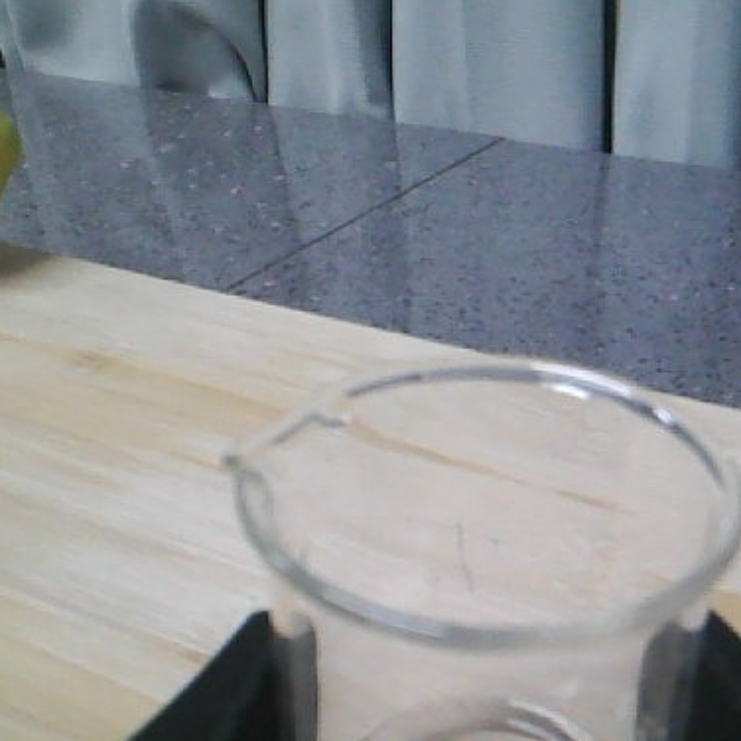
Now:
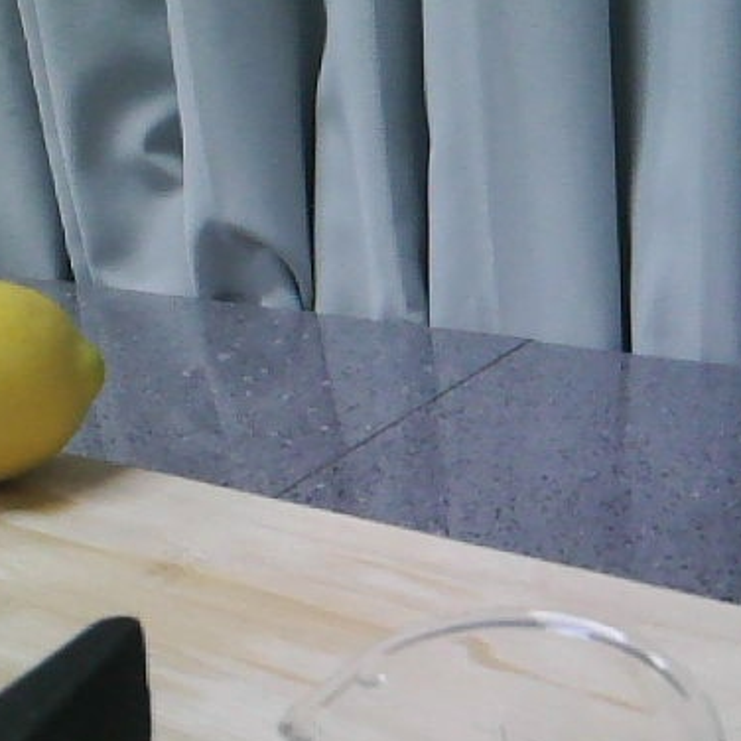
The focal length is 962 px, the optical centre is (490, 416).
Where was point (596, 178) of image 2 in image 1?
out of view
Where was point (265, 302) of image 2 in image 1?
[213, 92]
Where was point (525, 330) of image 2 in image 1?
[497, 127]
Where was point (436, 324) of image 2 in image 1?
[401, 119]
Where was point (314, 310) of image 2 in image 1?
[267, 101]
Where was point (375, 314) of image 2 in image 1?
[334, 107]
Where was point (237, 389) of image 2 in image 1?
[180, 182]
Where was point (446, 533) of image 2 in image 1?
[405, 332]
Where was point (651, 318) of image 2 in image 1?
[634, 115]
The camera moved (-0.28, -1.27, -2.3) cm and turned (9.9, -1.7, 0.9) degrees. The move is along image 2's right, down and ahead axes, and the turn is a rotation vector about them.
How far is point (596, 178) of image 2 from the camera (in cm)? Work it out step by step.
In image 1: out of view, so can't triangulate
Estimated depth ≈ 48.9 cm
